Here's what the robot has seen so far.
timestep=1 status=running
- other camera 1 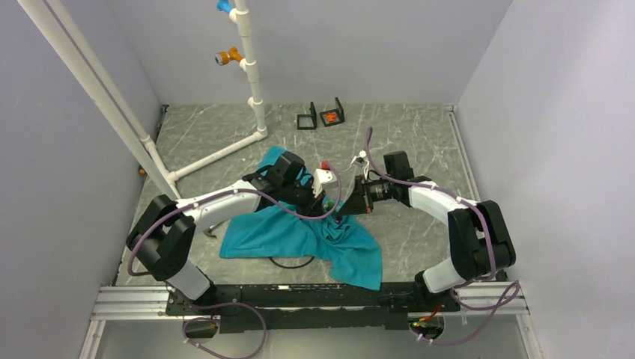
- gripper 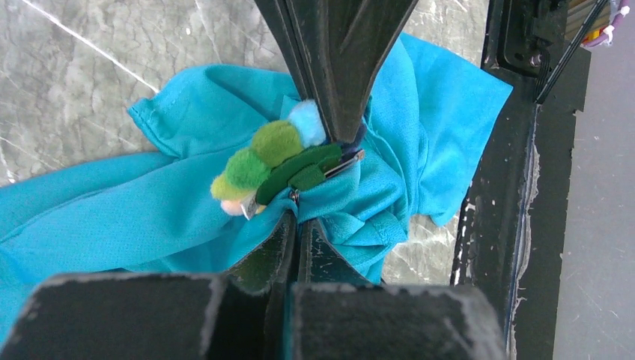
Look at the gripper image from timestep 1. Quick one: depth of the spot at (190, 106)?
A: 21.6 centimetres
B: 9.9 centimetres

A: 21.6 centimetres

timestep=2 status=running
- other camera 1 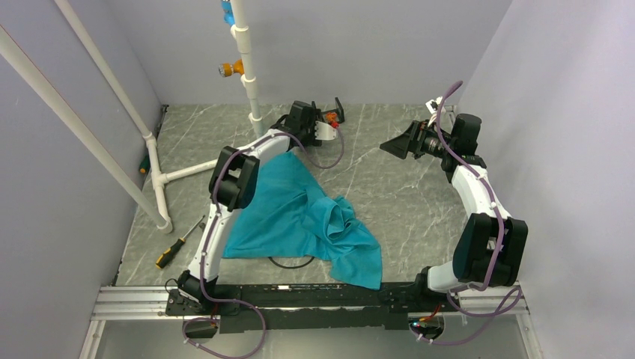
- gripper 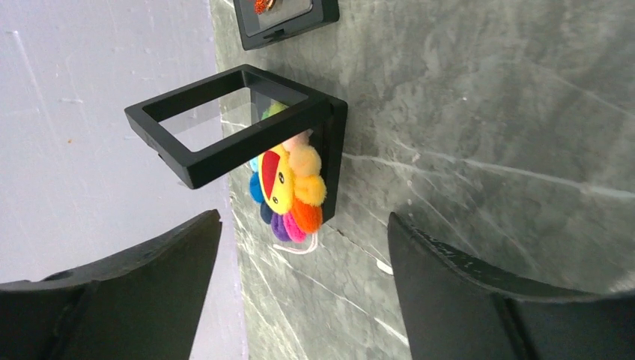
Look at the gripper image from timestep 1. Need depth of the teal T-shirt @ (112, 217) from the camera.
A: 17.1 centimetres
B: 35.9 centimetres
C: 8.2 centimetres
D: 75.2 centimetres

A: 17.1 centimetres

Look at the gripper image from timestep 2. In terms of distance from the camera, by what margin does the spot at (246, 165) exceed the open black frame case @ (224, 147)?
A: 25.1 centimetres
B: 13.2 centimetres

B: 13.2 centimetres

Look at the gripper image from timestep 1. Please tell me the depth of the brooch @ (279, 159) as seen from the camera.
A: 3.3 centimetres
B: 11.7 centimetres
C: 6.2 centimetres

B: 11.7 centimetres

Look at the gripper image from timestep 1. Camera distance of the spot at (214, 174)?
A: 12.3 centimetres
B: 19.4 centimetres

B: 19.4 centimetres

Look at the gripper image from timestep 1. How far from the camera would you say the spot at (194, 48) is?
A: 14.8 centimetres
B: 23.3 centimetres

B: 23.3 centimetres

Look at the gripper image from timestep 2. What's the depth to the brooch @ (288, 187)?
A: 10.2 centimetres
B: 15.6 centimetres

B: 15.6 centimetres

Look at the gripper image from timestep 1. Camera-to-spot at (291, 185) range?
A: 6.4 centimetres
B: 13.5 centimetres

B: 13.5 centimetres

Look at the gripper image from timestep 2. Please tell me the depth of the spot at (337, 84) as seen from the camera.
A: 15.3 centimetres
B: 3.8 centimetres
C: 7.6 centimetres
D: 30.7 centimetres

A: 15.3 centimetres

